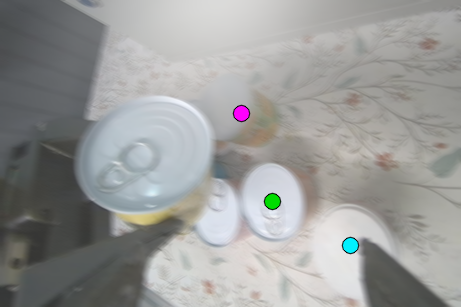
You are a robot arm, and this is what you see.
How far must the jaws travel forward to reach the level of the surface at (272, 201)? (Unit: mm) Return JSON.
{"estimate_mm": 111}
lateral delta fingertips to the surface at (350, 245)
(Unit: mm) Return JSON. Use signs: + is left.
{"left_mm": -77}
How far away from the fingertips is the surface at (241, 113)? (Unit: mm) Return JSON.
{"estimate_mm": 160}
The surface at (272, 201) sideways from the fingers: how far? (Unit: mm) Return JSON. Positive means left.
{"left_mm": -20}
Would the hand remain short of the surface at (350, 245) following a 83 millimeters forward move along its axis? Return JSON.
{"estimate": false}
